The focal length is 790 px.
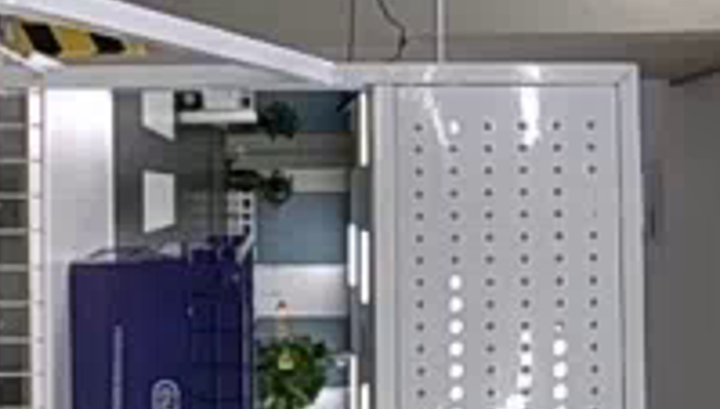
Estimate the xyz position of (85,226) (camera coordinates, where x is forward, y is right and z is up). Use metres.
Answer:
(1.464, -0.534, -0.043)

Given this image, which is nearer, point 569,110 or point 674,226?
point 569,110

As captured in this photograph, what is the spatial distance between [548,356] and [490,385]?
47 millimetres

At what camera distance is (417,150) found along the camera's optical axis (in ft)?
1.87

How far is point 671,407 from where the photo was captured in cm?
326.0

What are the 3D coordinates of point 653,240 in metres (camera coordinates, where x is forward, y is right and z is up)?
(3.373, 1.157, -0.142)

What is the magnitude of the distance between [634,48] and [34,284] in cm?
200.5

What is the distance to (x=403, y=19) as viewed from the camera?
2.29 metres

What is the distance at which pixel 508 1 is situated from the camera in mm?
2293

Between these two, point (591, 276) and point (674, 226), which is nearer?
point (591, 276)

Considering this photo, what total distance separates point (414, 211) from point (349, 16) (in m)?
1.78

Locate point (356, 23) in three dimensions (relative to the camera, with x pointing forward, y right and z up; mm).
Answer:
(2268, -17, 521)

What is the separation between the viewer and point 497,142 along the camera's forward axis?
581 millimetres

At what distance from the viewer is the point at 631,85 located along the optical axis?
24.25 inches

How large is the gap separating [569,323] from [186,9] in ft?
6.09

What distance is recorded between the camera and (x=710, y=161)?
294.4 centimetres

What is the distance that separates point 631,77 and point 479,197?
145mm

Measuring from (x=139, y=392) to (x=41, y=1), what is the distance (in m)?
1.20

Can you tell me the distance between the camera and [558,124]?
591mm

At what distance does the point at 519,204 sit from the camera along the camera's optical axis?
0.59m
